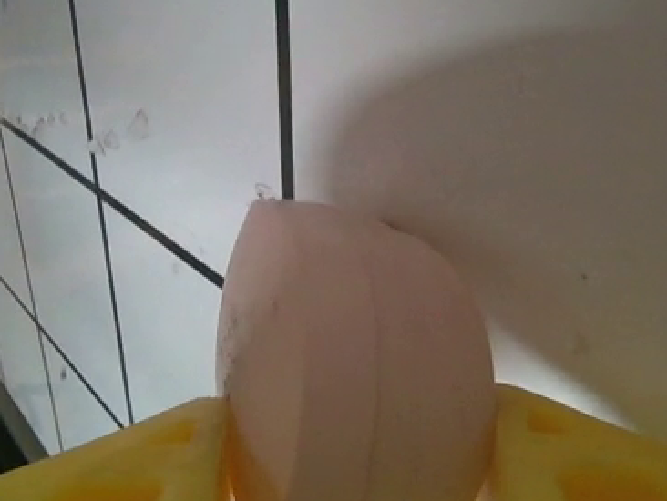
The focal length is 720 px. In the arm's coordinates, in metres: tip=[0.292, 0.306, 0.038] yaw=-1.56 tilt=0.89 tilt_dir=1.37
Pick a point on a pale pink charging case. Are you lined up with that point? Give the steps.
Pale pink charging case: at (356, 407)
Where the gripper would land if it went straight down: (354, 433)
Offset right in the picture: about 0.008 m
Offset up in the picture: about 0.012 m
Picture right, in the arm's axes = (cos(yaw), sin(yaw)) = (cos(-1.56), sin(-1.56)) = (0.011, -1.000)
Picture up, in the arm's axes = (-sin(yaw), cos(yaw)) = (1.000, 0.011)
Move = offset right * picture right + offset up * picture up = 0.008 * (0.011, -1.000) + 0.012 * (1.000, 0.011) = (0.012, -0.008) m
Goal = tip + move = (0.292, 0.306) + (0.012, -0.008) = (0.304, 0.298) m
Length of the move = sqrt(0.012^2 + (-0.008)^2) = 0.014 m
Lined up (within 0.02 m)? 0.014 < 0.02, so yes
